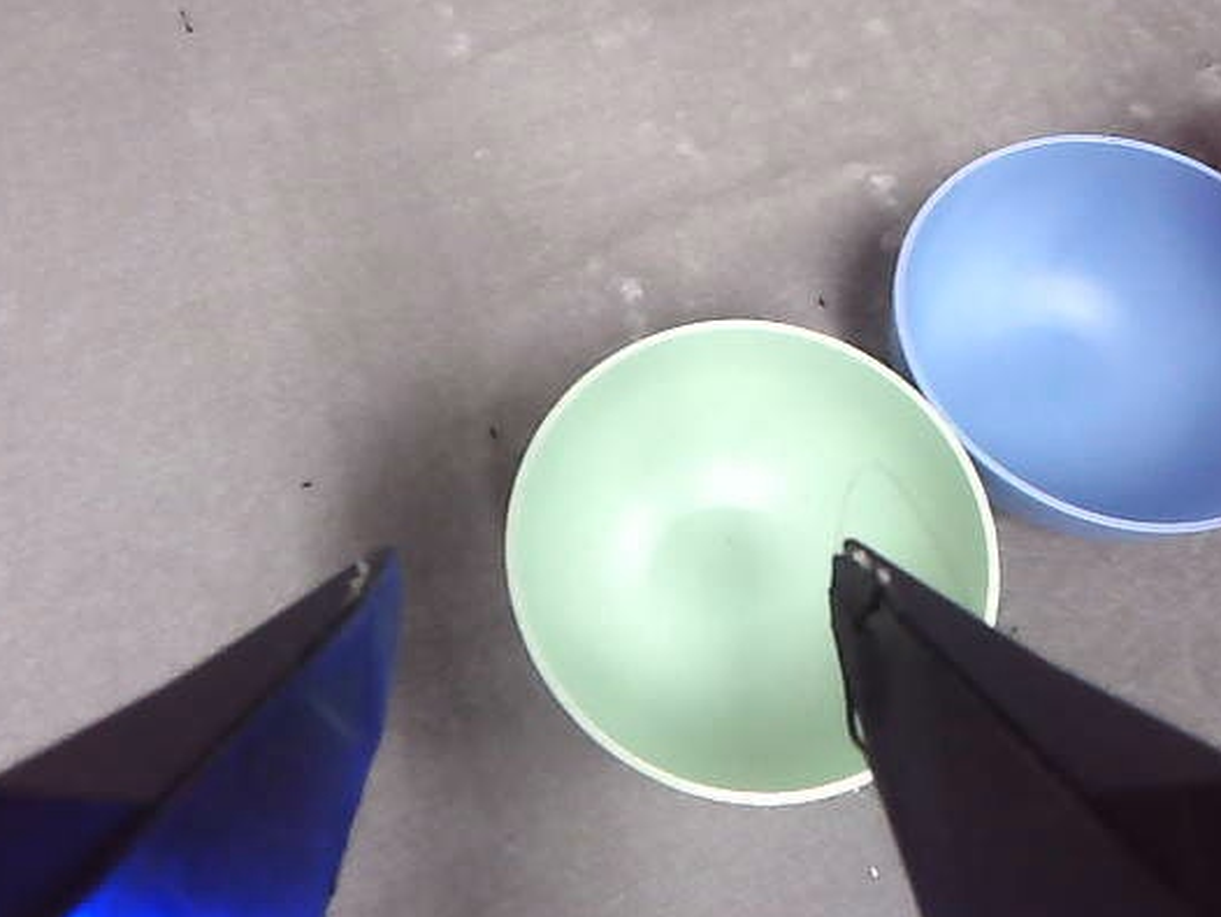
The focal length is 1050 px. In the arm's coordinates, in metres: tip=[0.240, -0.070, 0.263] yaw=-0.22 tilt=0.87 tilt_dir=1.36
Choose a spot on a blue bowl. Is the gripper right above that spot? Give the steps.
Blue bowl: pixel (1124, 330)
Going straight down, the gripper lands at: (634, 820)
Offset right in the image: about 0.200 m
Offset up in the image: about 0.179 m
Image right, in the arm's axes = (cos(yaw), sin(yaw)) = (cos(-0.22), sin(-0.22)) = (0.976, -0.218)
Image up, in the arm's axes = (-sin(yaw), cos(yaw)) = (0.218, 0.976)
Move = offset right * image right + offset up * image up = 0.200 * (0.976, -0.218) + 0.179 * (0.218, 0.976) = (0.234, 0.131) m
Goal = tip + move = (0.240, -0.070) + (0.234, 0.131) = (0.474, 0.061) m
Length of the move = sqrt(0.234^2 + 0.131^2) = 0.268 m
Lined up (within 0.02 m)? 0.268 >= 0.02, so no
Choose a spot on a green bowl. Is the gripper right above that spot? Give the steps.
Green bowl: pixel (753, 553)
Going straight down, the gripper lands at: (634, 820)
Offset right in the image: about 0.046 m
Offset up in the image: about 0.089 m
Image right, in the arm's axes = (cos(yaw), sin(yaw)) = (cos(-0.22), sin(-0.22)) = (0.976, -0.218)
Image up, in the arm's axes = (-sin(yaw), cos(yaw)) = (0.218, 0.976)
Move = offset right * image right + offset up * image up = 0.046 * (0.976, -0.218) + 0.089 * (0.218, 0.976) = (0.064, 0.077) m
Goal = tip + move = (0.240, -0.070) + (0.064, 0.077) = (0.304, 0.007) m
Length of the move = sqrt(0.064^2 + 0.077^2) = 0.100 m
Lined up (within 0.02 m)? 0.100 >= 0.02, so no
